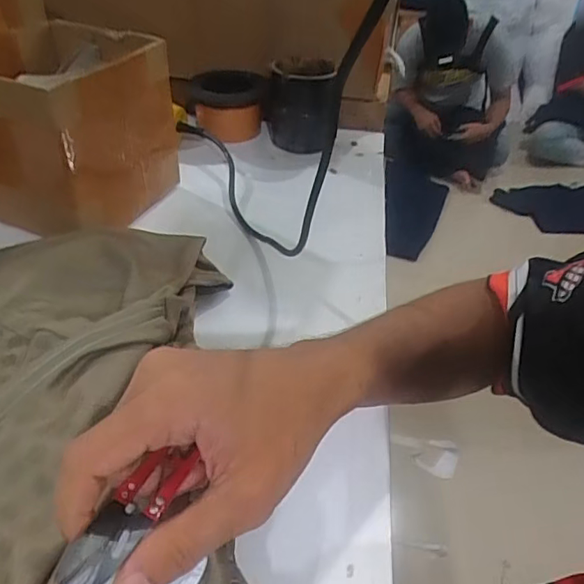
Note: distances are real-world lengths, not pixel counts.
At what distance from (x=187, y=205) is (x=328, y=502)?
1.199 ft

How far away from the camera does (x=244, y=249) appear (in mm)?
522

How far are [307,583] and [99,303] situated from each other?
237 millimetres

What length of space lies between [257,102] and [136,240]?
0.921 feet

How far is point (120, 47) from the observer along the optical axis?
1.688 feet

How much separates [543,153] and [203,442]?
2.600 m

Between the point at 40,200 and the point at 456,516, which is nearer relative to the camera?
the point at 40,200

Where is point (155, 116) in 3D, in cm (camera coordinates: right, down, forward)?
(-14.2, -18.4, 55.8)

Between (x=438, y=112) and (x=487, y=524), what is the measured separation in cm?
157.5

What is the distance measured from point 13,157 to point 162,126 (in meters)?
0.167

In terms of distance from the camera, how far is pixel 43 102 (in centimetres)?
39.9

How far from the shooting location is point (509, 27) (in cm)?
221.8

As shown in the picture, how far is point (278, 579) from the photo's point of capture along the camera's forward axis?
11.46 inches

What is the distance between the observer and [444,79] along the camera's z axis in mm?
2157

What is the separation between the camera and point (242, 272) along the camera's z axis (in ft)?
1.595

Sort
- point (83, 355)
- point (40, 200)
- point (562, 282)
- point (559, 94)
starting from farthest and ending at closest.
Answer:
point (559, 94)
point (40, 200)
point (562, 282)
point (83, 355)

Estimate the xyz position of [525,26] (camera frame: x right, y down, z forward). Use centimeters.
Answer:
(103.3, -117.2, 235.9)

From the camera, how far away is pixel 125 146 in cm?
50.7

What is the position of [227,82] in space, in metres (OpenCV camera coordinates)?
(-0.084, -0.274, 0.699)

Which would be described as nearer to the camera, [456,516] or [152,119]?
[152,119]

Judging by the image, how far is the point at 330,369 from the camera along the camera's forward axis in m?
0.277

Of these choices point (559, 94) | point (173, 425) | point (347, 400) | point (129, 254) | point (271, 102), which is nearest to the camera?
point (173, 425)

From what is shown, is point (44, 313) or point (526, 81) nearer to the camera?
point (44, 313)
